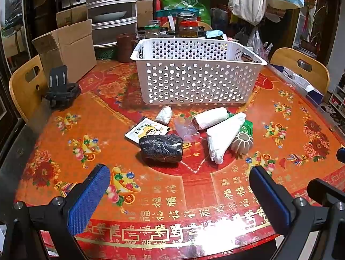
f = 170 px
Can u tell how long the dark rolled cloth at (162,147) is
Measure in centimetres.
~7.6cm
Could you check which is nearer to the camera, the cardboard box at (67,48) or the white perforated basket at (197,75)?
the white perforated basket
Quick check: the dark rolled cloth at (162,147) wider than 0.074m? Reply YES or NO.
NO
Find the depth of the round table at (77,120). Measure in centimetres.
~38.9cm
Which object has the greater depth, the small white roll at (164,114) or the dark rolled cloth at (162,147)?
the small white roll
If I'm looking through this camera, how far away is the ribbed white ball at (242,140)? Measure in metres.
~0.302m
